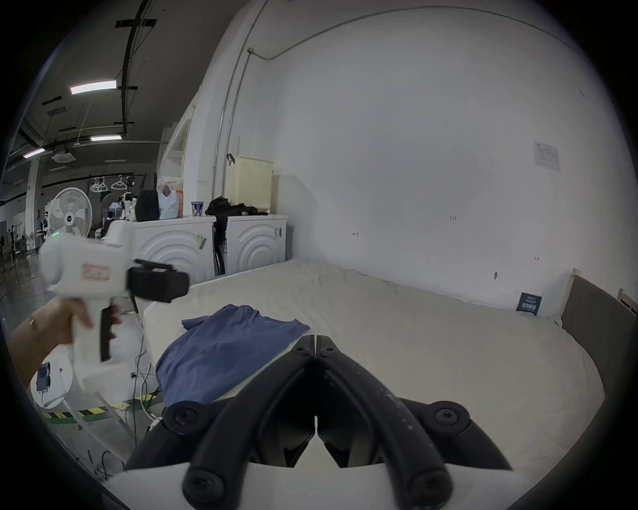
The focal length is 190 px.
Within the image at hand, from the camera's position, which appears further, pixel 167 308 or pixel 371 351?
pixel 167 308

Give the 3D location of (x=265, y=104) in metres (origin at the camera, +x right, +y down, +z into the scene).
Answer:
(-0.649, -1.827, 1.744)

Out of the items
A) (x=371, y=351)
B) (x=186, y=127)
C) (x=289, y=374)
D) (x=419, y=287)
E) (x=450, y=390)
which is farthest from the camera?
(x=186, y=127)

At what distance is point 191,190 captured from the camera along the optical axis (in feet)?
5.574

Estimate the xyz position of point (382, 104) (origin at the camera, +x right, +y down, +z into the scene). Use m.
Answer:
(0.458, -1.089, 1.020)

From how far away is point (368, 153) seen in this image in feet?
3.861

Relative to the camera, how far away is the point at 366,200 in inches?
49.32

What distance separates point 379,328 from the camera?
0.633 meters

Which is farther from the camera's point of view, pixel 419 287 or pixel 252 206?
pixel 252 206

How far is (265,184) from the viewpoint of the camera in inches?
62.78

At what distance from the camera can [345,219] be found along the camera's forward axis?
1.376 meters

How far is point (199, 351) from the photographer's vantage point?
0.418 metres

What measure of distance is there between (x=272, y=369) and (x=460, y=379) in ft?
1.911

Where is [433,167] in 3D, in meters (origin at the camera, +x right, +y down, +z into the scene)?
(0.696, -0.537, 0.937)

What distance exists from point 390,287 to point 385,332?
1.575 feet

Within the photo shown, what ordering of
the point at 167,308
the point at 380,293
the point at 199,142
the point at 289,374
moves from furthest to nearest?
the point at 199,142 → the point at 380,293 → the point at 167,308 → the point at 289,374

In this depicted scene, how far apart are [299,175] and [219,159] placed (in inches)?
39.05

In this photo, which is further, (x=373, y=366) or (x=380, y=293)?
(x=380, y=293)

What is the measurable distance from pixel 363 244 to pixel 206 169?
1760mm

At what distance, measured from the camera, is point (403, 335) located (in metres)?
0.586

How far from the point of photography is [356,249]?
1355 millimetres

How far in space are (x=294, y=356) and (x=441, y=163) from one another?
126.5 centimetres

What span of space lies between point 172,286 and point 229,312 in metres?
0.472
